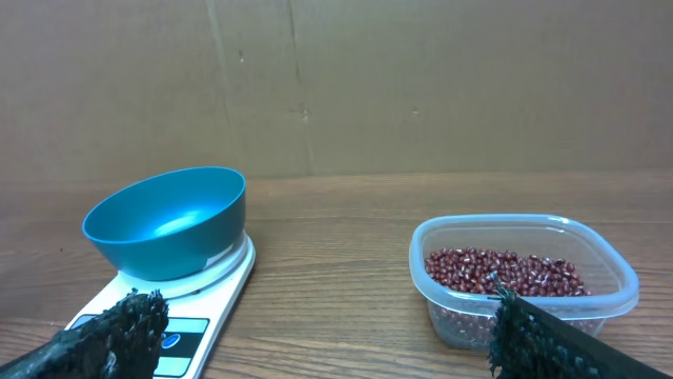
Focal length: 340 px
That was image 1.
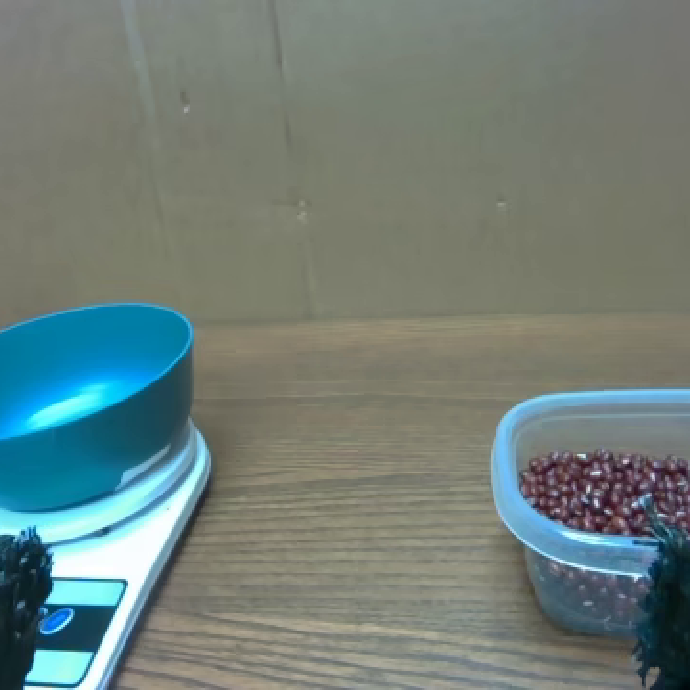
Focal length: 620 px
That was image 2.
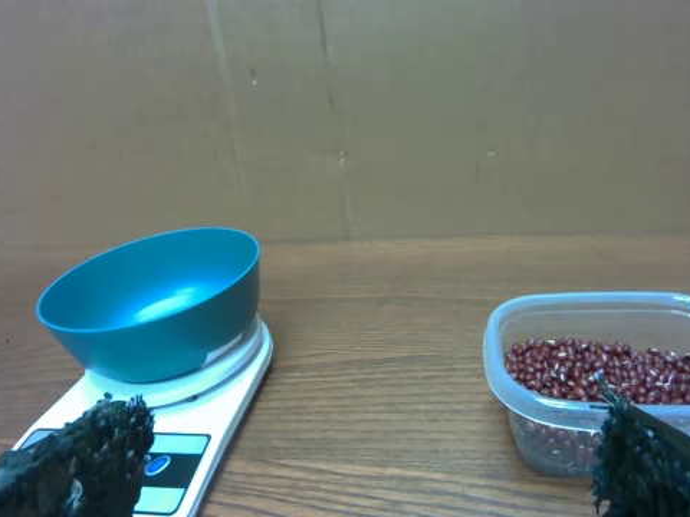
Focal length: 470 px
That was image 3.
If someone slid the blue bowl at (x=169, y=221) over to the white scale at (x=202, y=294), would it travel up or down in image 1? down
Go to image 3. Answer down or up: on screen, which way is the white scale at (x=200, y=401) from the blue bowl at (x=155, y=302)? down
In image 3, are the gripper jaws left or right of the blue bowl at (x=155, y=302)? right
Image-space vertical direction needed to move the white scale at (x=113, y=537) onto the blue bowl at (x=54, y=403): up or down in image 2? up
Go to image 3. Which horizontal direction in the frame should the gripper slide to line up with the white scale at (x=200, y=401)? left
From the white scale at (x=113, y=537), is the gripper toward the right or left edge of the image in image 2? right
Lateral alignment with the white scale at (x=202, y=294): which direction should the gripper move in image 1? left
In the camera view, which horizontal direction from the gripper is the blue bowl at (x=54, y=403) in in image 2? left
